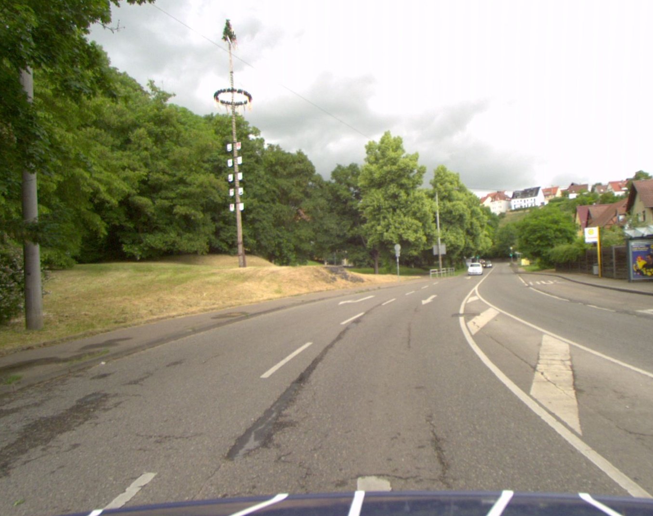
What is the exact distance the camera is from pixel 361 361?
7.76 meters

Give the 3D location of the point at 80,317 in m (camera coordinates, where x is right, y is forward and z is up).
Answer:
(-6.89, 12.94, -1.70)

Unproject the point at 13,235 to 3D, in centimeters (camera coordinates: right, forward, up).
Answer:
(-561, 844, 38)

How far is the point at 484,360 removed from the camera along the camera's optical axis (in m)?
7.26

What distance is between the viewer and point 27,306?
1054 cm

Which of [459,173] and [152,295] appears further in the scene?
[459,173]

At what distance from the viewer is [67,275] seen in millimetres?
23304

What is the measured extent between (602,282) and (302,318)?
19534 mm

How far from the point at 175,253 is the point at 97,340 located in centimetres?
3555

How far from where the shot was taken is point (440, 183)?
2365 inches

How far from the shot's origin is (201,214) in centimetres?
3928

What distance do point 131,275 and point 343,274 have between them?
13.3 m

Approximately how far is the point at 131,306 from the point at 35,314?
470 centimetres

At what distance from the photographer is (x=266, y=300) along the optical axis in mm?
20290

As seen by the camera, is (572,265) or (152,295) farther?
(572,265)

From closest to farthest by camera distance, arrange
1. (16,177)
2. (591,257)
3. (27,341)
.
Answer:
(16,177) → (27,341) → (591,257)

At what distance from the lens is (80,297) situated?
670 inches

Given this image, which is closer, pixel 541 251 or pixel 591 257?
pixel 591 257

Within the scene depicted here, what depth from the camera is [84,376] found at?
7.49 metres

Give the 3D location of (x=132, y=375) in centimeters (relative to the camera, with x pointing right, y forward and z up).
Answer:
(-315, 743, -195)

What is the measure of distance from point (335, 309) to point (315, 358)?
28.3ft

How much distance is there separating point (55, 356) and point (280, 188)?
52.8 meters

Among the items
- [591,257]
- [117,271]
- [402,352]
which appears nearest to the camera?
[402,352]
